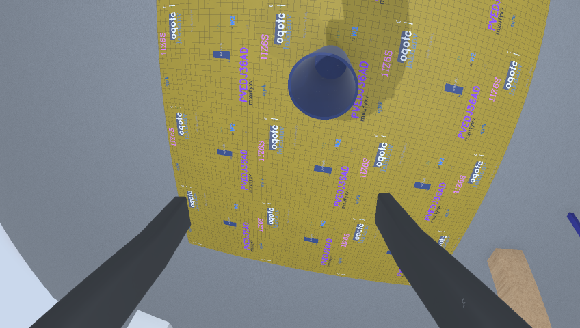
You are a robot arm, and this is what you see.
How far must the fingertips go to be at point (355,212), in millimeters?
Answer:
Estimated at 404 mm.
I'm the arm. In my wrist camera, how far is the cup above or below where I'm pointing, in millimeters?
Answer:
Roughly 40 mm up.
To get the tool pointing straight at point (463,102), which way do I go and by how much, in millimeters?
Answer:
Slide 248 mm to the right and 26 mm up.
